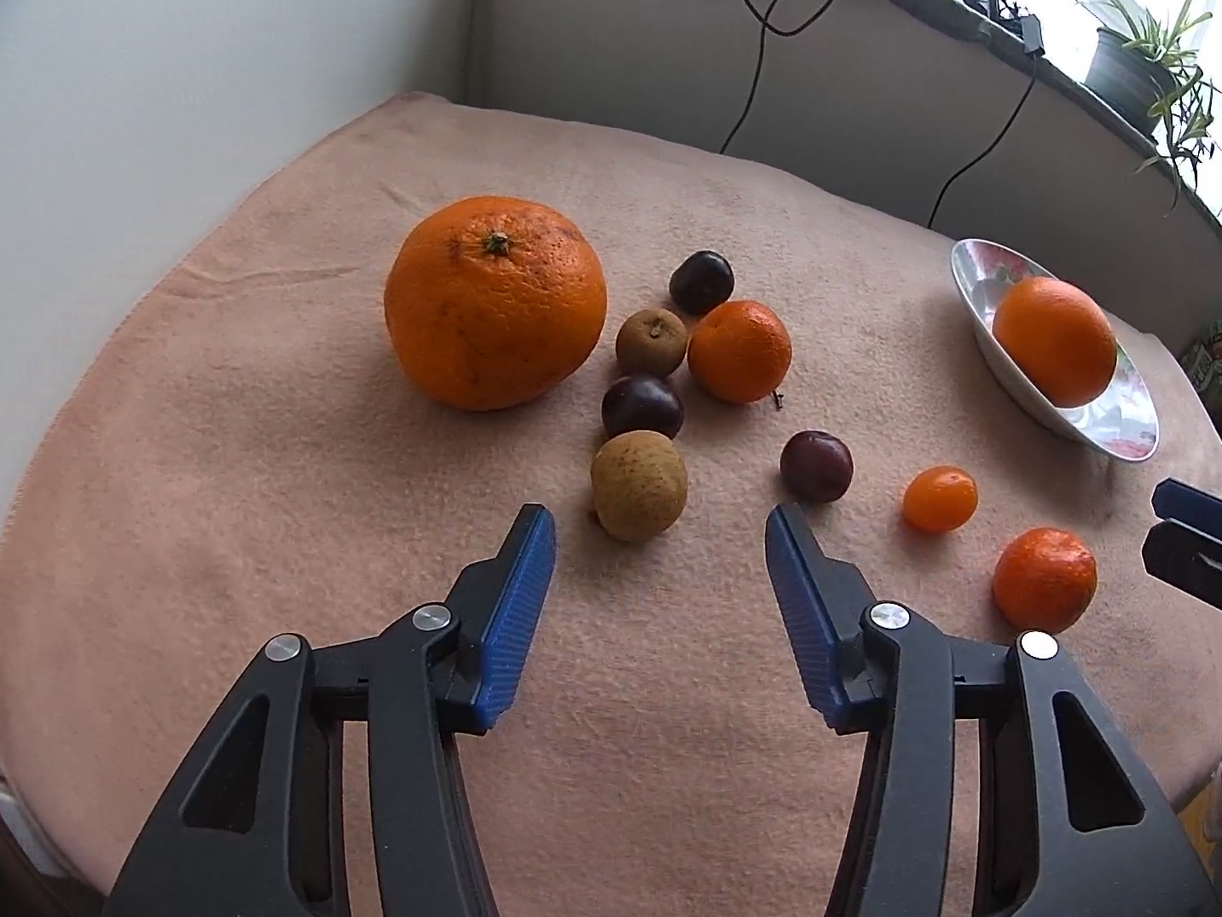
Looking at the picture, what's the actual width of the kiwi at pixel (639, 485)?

Around 2.5 cm across.

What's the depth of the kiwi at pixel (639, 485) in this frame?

I'd estimate 13.1 cm.

